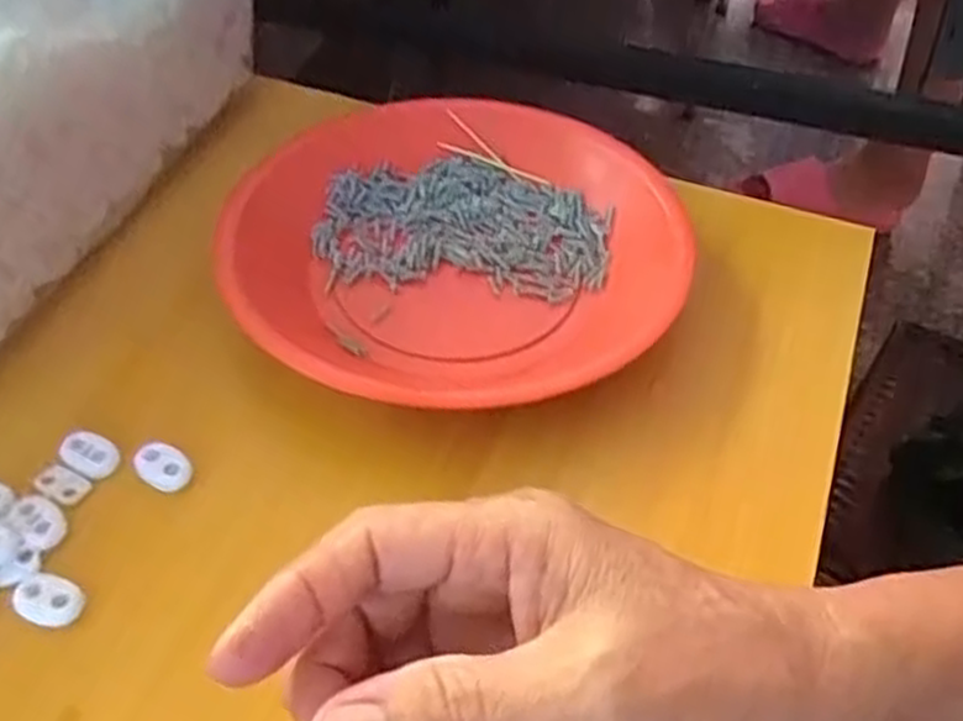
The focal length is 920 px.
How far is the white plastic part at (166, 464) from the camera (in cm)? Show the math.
Edges: (133, 467), (192, 467)
True span ≈ 2.1 cm
Apparent span = 192 - 133 = 59 px
Depth = focal length * true span / apparent span = 920 * 2.1 / 59 = 32.7 cm
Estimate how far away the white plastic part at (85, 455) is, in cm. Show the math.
Edges: (63, 439), (116, 469)
True span ≈ 2.2 cm
Apparent span = sqrt((116 - 63)^2 + (469 - 439)^2) = 61 px
Depth = focal length * true span / apparent span = 920 * 2.2 / 61 = 33.2 cm
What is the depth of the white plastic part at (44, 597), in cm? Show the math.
Edges: (11, 600), (85, 600)
True span ≈ 2.4 cm
Apparent span = 85 - 11 = 74 px
Depth = focal length * true span / apparent span = 920 * 2.4 / 74 = 29.8 cm
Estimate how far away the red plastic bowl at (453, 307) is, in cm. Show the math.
Edges: (215, 253), (696, 253)
True span ≈ 21.0 cm
Apparent span = 696 - 215 = 481 px
Depth = focal length * true span / apparent span = 920 * 21.0 / 481 = 40.2 cm
